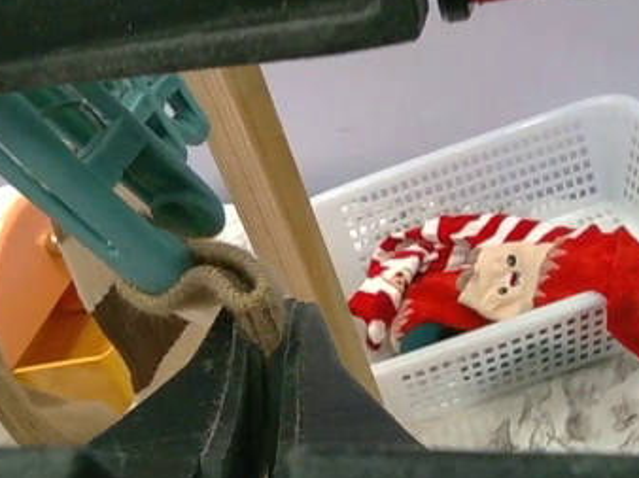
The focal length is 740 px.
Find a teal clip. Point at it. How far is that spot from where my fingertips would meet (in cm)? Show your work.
Where the fingertips would meet: at (277, 320), depth ≈ 14.9 cm
Teal clip: at (67, 142), depth ≈ 12.4 cm
Forward = object depth − fingertip depth = 12.4 − 14.9 = -2.5 cm
Right of the fingertips ≈ -3.4 cm
Down from the fingertips ≈ -3.3 cm
Distance = √(forward² + right² + down²) = √((-2.5)² + (-3.4)² + (-3.3)²) = 5.4 cm
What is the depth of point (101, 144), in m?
0.128
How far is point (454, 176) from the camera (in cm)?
73.5
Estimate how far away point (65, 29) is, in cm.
9.4
